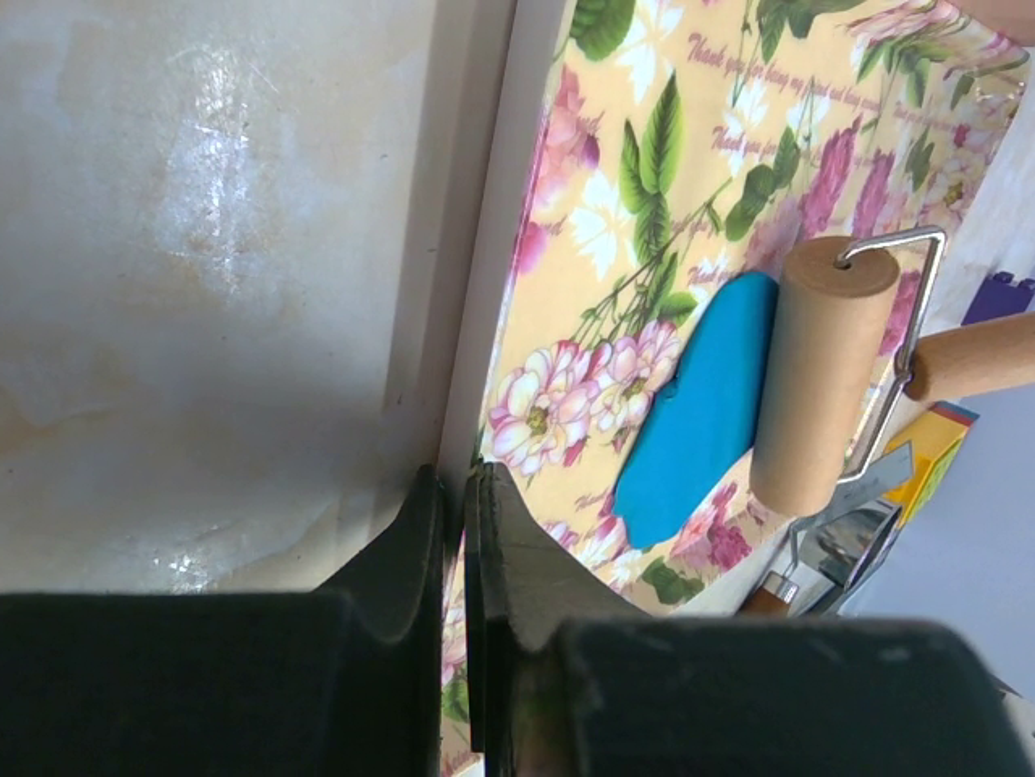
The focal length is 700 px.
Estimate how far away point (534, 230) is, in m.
0.137
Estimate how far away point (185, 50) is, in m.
0.084
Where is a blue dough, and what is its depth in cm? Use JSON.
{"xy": [696, 437], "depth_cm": 23.6}
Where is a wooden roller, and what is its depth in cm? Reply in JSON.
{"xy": [1024, 348], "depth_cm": 23.6}
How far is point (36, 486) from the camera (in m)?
0.095
